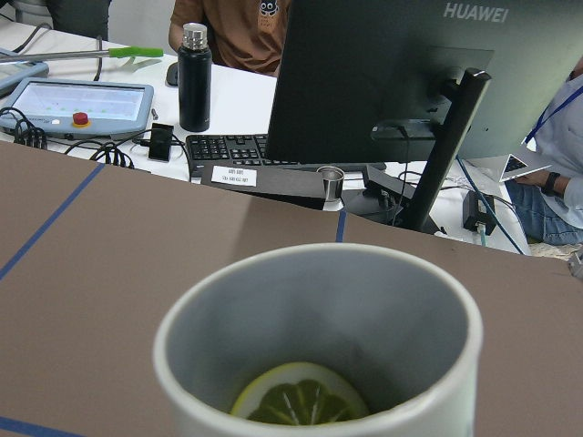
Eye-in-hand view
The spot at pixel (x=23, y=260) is 0.0 centimeters above the table.
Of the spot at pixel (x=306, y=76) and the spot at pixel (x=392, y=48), the spot at pixel (x=392, y=48) is higher.
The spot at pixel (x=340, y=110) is 13.3 centimeters above the table.
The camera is 43.7 centimeters above the table.
